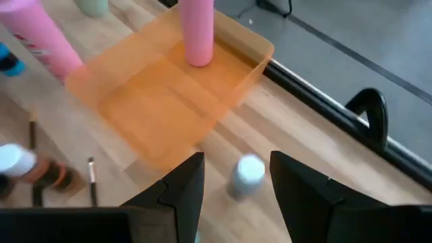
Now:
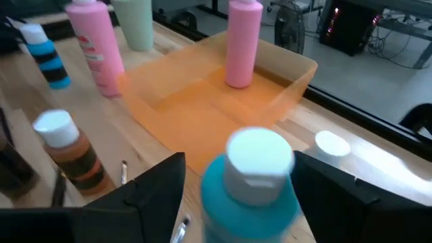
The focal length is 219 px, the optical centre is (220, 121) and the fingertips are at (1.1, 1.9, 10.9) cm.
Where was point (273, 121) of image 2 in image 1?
[230, 107]
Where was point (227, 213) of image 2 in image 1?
out of view
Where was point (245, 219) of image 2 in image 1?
out of view
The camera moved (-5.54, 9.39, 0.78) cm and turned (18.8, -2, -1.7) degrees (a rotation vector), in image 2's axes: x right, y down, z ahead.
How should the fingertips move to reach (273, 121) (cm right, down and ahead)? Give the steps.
Same point in image 1: (230, 107)
Lens distortion: small
Without the rotation = (230, 107) rotated by (-18.8, 2, 1.7) degrees = (238, 181)
Parallax in y = 181 - 121 = 60 px
Pixels from centre = 181 - 121 = 60 px
Depth = (focal length × move down - pixels from centre × move ahead) / parallax = (219 × 9.39 - 60 × 0.78) / 60 = (2056.41 - 46.8) / 60 = 2009.61 / 60 = 33.5 cm
Right of the camera = (x - centre x) × depth / focal length = (273 - 220) × 33.5 / 219 = 8.1 cm
Down from the camera = (y - centre y) × depth / focal length = (121 - 121) × 33.5 / 219 = 0.0 cm
Offset = (right, down, depth) - fingertips = (8.1, 0.0, 33.5) - (1.1, 1.9, 10.9) = (7.0, -1.9, 22.6) cm
Between the fingers? no
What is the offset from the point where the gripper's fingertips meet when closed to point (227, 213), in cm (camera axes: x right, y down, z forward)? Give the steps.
Same point in image 1: out of view, so can't triangulate
Estimated depth ≈ 9.4 cm
Right of the camera = (x - centre x) × depth / focal length = (227 - 220) × 9.4 / 219 = 0.3 cm
Down from the camera = (y - centre y) × depth / focal length = (213 - 121) × 9.4 / 219 = 3.9 cm
Offset = (right, down, depth) - fingertips = (0.3, 3.9, 9.4) - (1.1, 1.9, 10.9) = (-0.8, 2.0, -1.5) cm
Between the fingers? maybe
